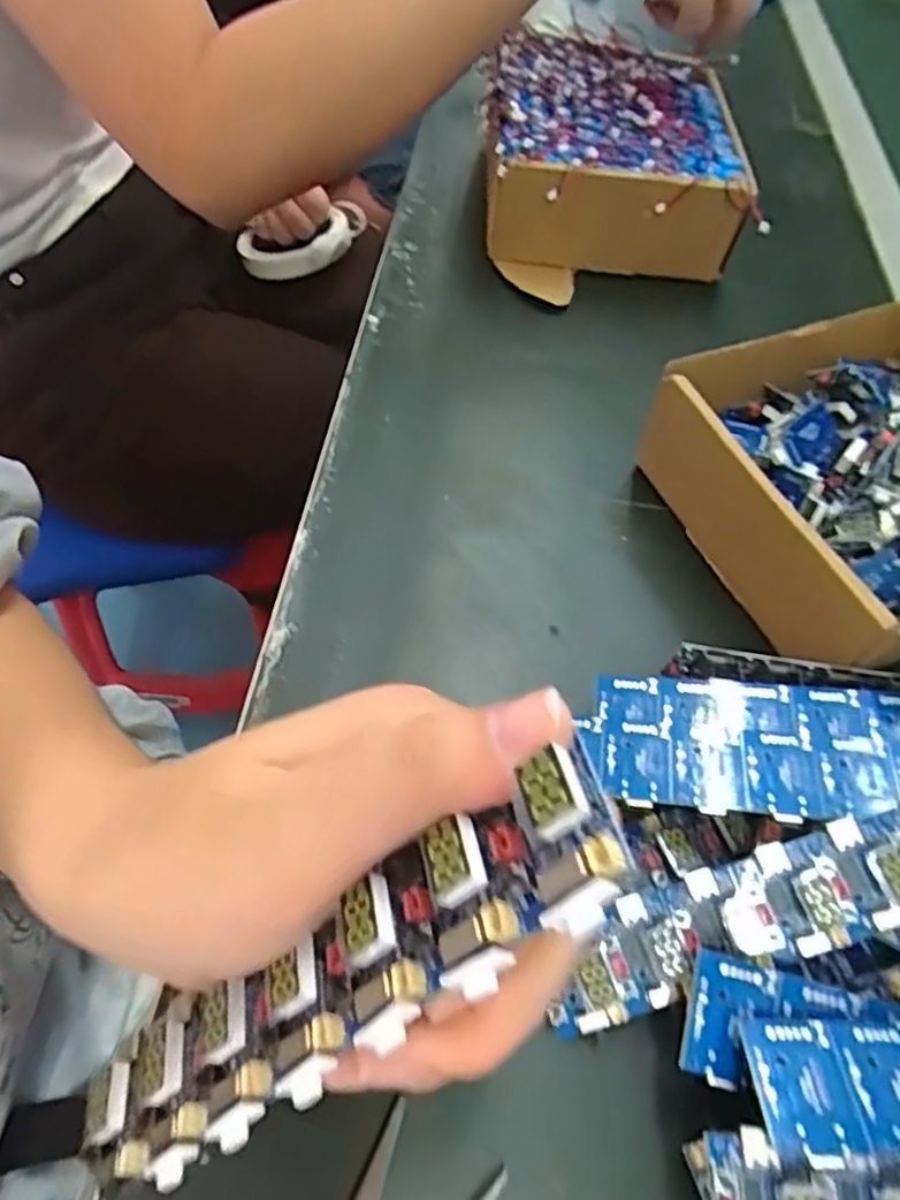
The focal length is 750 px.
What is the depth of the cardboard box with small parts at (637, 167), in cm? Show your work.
Edge pixels: (565, 34), (565, 308)
Real size ~ 16.2 cm
Size in the image = 308 - 34 = 274 px
Distance from the camera = focal length * real size / size in the image = 750 * 16.2 / 274 = 44.3 cm
